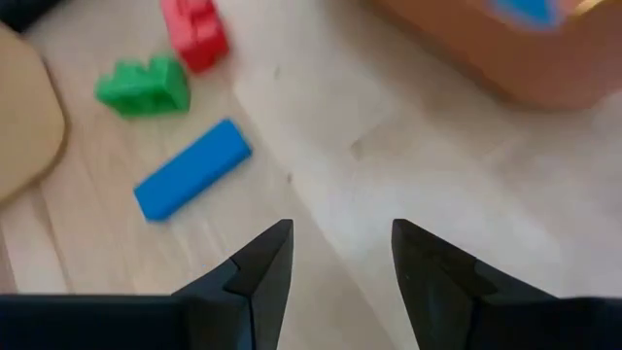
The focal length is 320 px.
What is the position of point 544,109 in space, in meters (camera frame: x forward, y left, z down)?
(0.193, -0.143, -0.041)

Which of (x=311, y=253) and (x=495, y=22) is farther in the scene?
(x=311, y=253)

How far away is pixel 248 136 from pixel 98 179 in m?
0.136

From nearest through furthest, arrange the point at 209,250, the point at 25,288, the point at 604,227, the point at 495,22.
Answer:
the point at 495,22, the point at 604,227, the point at 209,250, the point at 25,288

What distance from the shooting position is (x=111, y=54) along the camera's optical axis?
29.1 centimetres

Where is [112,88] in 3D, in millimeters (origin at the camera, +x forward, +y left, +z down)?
(237, 152, -66)

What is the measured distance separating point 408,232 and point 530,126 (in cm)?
15.4

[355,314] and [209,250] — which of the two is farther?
[209,250]

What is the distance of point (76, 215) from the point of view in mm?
256

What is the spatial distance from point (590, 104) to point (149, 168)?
301mm

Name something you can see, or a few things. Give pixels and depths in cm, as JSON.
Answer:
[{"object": "blue bar", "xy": [192, 168], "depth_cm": 22.5}, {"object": "green block", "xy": [147, 84], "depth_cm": 23.1}, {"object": "red block", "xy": [196, 32], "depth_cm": 23.7}]

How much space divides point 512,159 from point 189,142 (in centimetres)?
22.8

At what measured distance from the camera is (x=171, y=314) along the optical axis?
3.6cm

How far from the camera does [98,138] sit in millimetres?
271

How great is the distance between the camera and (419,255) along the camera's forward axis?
0.082 m

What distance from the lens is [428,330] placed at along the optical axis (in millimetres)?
79

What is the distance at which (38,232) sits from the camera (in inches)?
10.26

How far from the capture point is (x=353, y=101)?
224 millimetres
